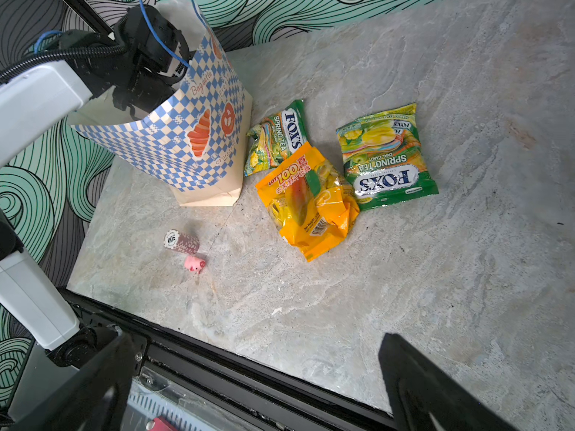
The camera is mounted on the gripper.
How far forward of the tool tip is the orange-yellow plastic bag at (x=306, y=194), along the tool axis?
It's 319 mm.

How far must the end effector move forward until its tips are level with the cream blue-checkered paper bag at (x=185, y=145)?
About 324 mm along the axis.

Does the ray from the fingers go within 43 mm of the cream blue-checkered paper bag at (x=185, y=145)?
No

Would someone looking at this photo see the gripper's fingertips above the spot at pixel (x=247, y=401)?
Yes.

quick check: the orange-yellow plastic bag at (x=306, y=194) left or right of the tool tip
Right, as far as I can tell.

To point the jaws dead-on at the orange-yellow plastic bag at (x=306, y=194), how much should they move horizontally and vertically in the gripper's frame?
Move the gripper 89 mm to the right and 86 mm down.

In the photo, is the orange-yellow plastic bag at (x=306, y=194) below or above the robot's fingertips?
The orange-yellow plastic bag at (x=306, y=194) appears above the robot's fingertips in the photo.

